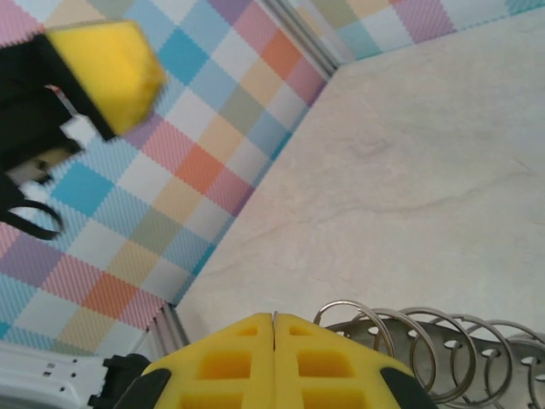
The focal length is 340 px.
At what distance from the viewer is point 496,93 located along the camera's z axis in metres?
0.43

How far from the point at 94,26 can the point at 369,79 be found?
635 mm

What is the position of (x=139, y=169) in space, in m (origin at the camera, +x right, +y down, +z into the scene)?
(-0.279, -0.079, 0.720)

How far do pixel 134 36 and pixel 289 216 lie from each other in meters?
0.49

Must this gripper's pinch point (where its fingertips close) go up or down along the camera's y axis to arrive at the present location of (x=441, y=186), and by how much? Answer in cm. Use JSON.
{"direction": "up", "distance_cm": 5.9}

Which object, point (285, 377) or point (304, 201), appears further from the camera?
point (304, 201)

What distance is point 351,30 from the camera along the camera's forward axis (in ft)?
2.41

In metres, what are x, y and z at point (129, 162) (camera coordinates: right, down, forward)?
(-0.296, -0.092, 0.709)

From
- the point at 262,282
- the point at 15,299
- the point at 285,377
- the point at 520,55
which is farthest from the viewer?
the point at 15,299

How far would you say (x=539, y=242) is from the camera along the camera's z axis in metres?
0.30

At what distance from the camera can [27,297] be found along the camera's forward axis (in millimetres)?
670

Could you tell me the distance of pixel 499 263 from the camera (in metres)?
0.31

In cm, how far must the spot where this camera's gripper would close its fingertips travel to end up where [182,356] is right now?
3.1

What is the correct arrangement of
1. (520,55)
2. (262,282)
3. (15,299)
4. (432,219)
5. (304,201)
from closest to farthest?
(432,219), (520,55), (262,282), (304,201), (15,299)

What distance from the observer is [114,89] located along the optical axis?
16.3 centimetres

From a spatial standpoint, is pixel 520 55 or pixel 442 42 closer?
pixel 520 55

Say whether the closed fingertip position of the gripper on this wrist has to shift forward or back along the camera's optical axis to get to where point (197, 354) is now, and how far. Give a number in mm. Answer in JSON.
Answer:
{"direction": "back", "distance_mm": 24}

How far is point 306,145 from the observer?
72.6cm

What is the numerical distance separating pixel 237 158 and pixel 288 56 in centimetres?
28.5

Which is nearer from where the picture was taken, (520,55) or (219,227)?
(520,55)

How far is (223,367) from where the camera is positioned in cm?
7.2

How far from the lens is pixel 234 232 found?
74.1 cm

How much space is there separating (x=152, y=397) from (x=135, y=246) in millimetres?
748

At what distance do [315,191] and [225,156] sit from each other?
29.2 cm

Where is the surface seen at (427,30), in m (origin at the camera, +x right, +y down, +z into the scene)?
(0.294, -0.325, 0.614)

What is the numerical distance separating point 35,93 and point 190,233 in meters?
0.64

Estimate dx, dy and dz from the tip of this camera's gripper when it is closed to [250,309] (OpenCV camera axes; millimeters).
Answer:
(-30, 135, 453)
